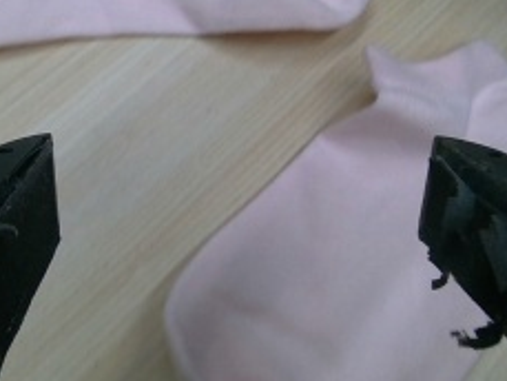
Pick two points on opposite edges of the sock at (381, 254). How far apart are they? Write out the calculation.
Physical span ≈ 7.5 cm
Endpoints: (283, 172), (470, 328)
Apparent span = √((470 − 283)² + (328 − 172)²) = 244 px
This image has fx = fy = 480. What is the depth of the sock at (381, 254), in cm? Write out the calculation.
Depth = focal length × physical span ÷ apparent span = 480 × 7.5 ÷ 244 = 14.8 cm
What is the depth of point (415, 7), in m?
0.197
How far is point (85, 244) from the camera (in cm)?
15.7
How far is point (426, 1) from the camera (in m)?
0.199
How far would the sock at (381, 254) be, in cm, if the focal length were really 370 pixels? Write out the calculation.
Depth = focal length × physical span ÷ apparent span = 370 × 7.5 ÷ 244 = 11.4 cm
